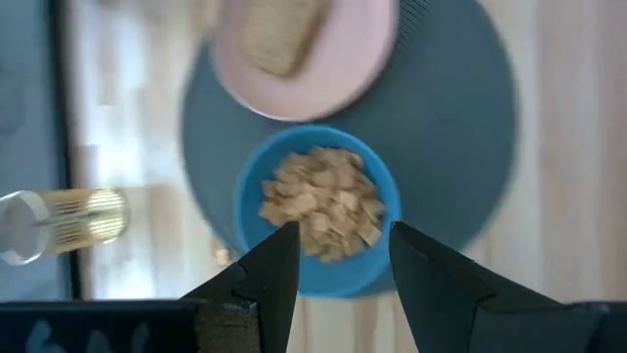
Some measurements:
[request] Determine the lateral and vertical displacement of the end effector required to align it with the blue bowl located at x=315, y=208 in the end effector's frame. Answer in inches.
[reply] 0.4 in left, then 3.0 in down.
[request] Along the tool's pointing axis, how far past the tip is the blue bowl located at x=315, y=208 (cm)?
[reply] Approx. 18.4 cm.
